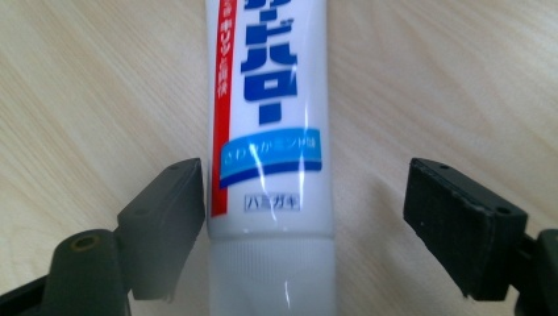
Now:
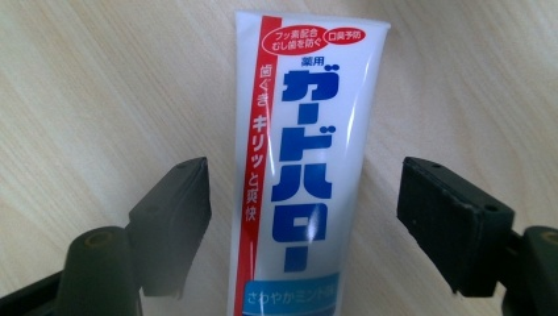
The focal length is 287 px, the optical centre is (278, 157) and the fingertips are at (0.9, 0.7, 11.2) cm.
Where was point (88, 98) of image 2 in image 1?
[77, 60]
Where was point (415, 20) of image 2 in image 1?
out of view
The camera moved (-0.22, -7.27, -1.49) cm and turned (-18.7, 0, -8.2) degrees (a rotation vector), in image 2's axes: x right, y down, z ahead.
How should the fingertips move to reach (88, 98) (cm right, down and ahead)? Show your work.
In image 1: (77, 60)
Lens distortion: small
Without the rotation = (77, 60) rotated by (18.7, 0, 8.2) degrees = (61, -99)
Shift in y = -99 − 98 = -197 px
Pixels from centre = -99 − 157 = -256 px
Depth = (focal length × move down − pixels from centre × move ahead) / shift = (287 × (-7.27) − (-256) × (-1.49)) / (-197) = (-2086.49 − 381.44) / (-197) = -2467.93 / (-197) = 12.5 cm
Right of the camera = (x − centre x) × depth / focal length = (88 − 278) × 12.5 / 287 = -8.3 cm
Down from the camera = (y − centre y) × depth / focal length = (98 − 157) × 12.5 / 287 = -2.6 cm
From the fingertips = (right, down, depth) − fingertips = (-8.3, -2.6, 12.5) − (0.9, 0.7, 11.2) = (-9.2, -3.3, 1.3) cm
If I closed now, would that point be between the fingertips? no
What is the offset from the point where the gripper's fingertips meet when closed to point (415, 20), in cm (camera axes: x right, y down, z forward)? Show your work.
In image 1: out of view, so can't triangulate
Estimated depth ≈ 12.3 cm
Right of the camera = (x − centre x) × depth / focal length = (415 − 278) × 12.3 / 287 = 5.9 cm
Down from the camera = (y − centre y) × depth / focal length = (20 − 157) × 12.3 / 287 = -5.9 cm
From the fingertips = (right, down, depth) − fingertips = (5.9, -5.9, 12.3) − (0.9, 0.7, 11.2) = (5.0, -6.6, 1.1) cm
If I closed now, would that point be between the fingertips? no
